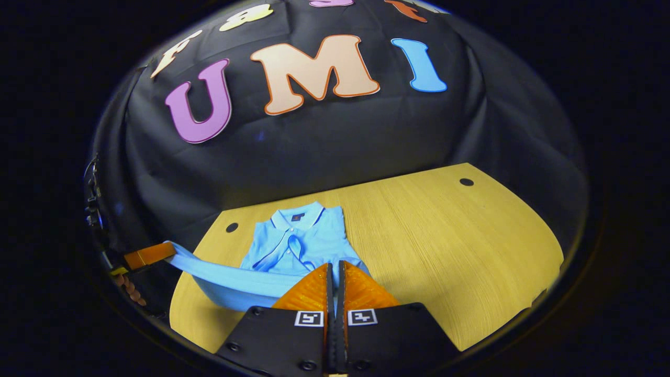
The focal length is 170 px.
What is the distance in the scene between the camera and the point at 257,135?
46.0 centimetres

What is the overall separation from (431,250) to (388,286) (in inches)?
4.97

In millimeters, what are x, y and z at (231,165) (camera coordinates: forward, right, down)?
(499, -363, -108)

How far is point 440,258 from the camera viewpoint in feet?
0.86

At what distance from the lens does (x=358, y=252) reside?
0.33m

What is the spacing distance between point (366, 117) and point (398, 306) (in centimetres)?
53.3

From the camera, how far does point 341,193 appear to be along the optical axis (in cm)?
56.3

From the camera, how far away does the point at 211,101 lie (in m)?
0.34

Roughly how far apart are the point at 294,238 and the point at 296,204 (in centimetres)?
21.0

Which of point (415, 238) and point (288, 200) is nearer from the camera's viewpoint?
point (415, 238)

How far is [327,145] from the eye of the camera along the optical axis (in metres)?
0.51

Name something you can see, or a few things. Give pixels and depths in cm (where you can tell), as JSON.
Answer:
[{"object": "table", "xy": [444, 225], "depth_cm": 33.5}, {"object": "shirt", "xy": [298, 236]}, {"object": "hem", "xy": [225, 277]}]

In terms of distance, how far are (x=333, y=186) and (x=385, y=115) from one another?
0.33 metres

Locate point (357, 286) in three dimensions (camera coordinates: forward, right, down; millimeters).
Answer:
(102, 16, 75)

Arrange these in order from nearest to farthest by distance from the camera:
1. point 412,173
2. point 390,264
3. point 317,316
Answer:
point 317,316, point 390,264, point 412,173

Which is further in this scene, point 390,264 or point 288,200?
point 288,200

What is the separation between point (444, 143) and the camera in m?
0.55

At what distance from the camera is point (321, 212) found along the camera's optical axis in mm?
486
